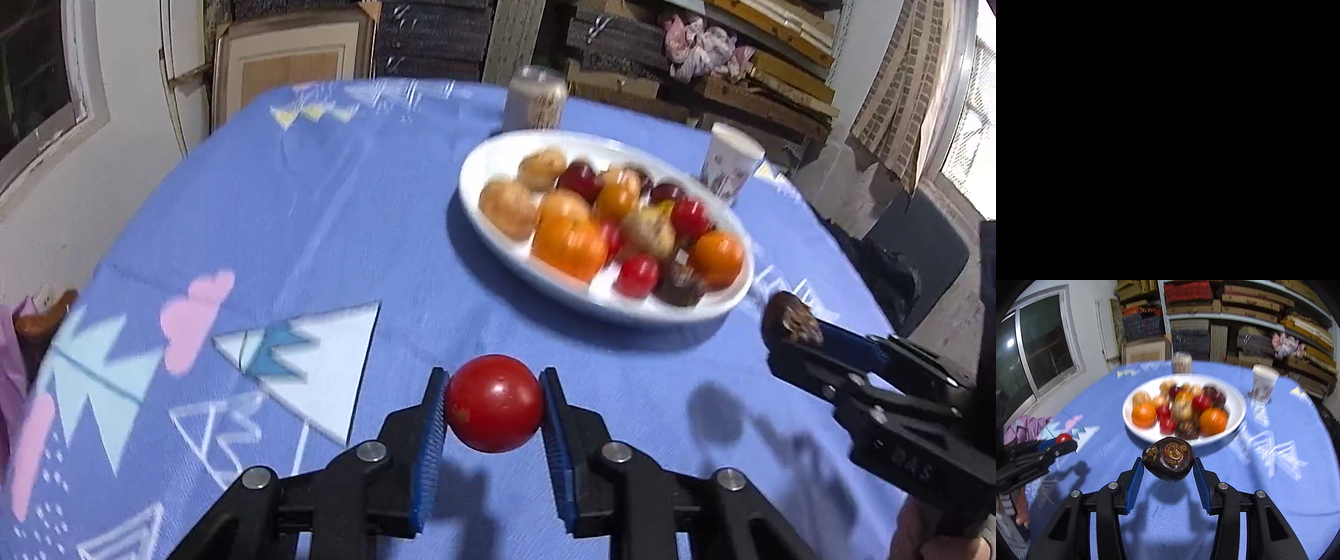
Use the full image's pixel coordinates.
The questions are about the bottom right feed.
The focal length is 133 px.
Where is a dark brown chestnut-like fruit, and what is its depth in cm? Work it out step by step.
Location: (1168, 458)
Endpoints: (1142, 452), (1193, 464)
Apparent span = √((1193 - 1142)² + (464 - 452)²) = 52 px
Real span ≈ 4.6 cm
Depth = focal length × real span / apparent span = 133 × 4.6 / 52 = 11.8 cm
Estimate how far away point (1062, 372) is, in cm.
93.9
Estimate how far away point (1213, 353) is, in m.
1.124
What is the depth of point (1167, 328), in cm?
110.3
